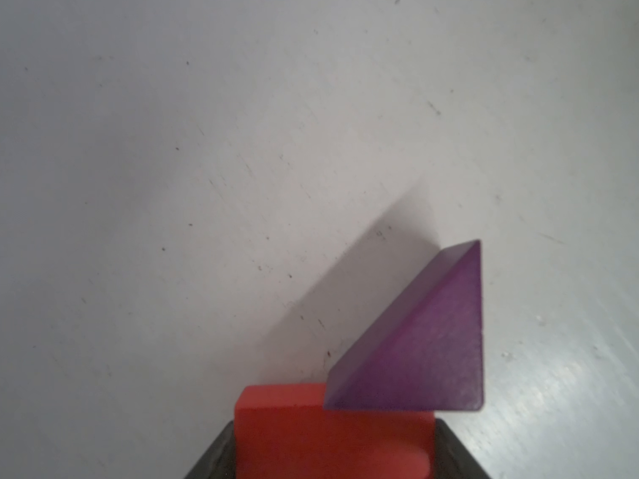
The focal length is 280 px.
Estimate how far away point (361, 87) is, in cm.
9.8
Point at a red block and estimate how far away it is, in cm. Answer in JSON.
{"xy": [310, 452], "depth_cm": 7.9}
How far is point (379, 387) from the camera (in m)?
0.072
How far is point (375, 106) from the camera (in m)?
0.097
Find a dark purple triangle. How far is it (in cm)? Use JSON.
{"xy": [411, 366], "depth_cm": 7.2}
